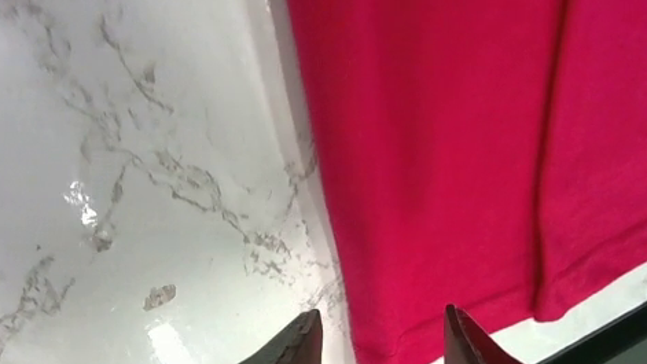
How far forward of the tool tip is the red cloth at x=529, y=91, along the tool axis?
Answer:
7.6 centimeters
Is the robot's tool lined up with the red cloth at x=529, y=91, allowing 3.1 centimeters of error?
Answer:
No
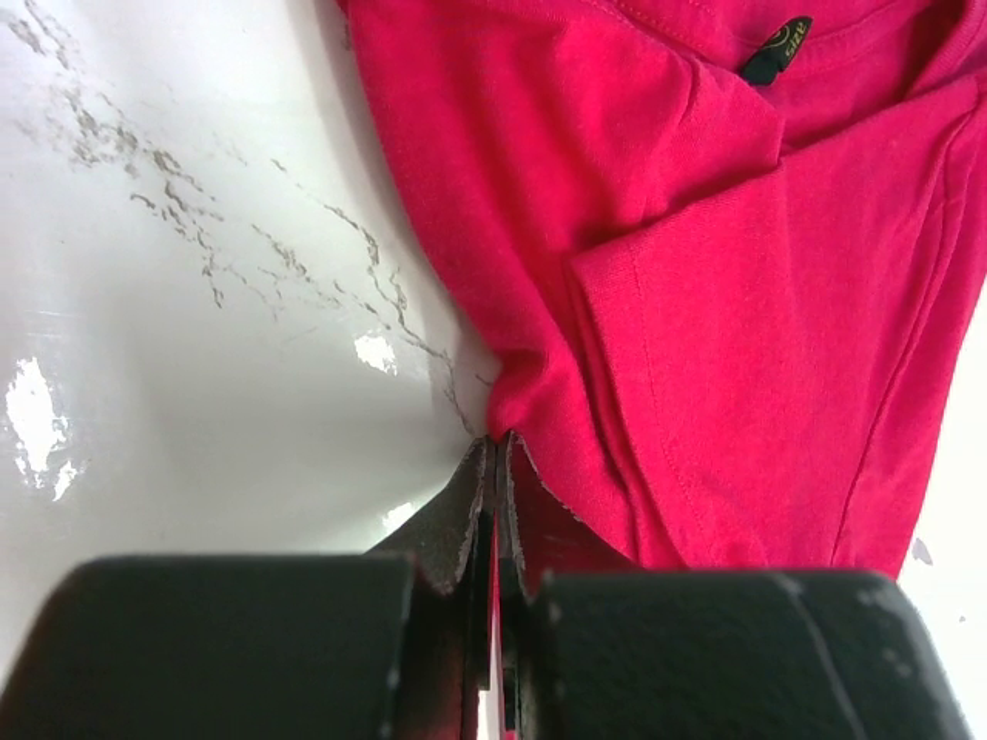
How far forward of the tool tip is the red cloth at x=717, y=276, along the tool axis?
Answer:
4.9 centimeters
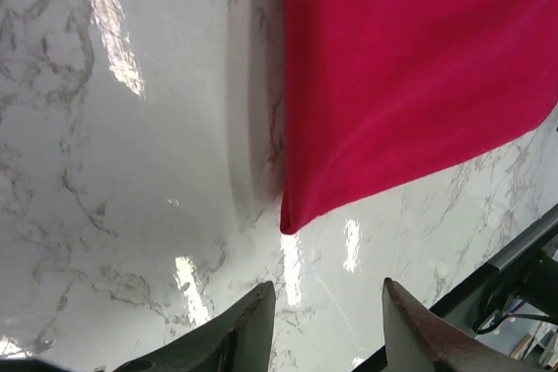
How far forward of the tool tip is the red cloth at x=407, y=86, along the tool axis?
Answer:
5.9 centimeters
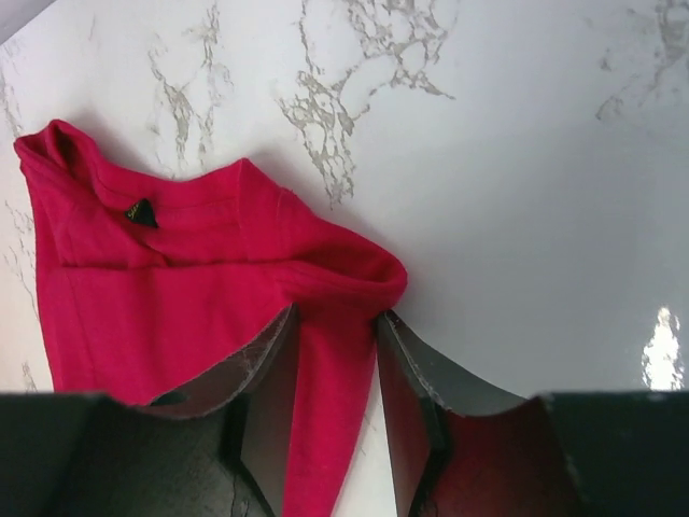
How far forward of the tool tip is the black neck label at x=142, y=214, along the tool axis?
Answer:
7.1 centimeters
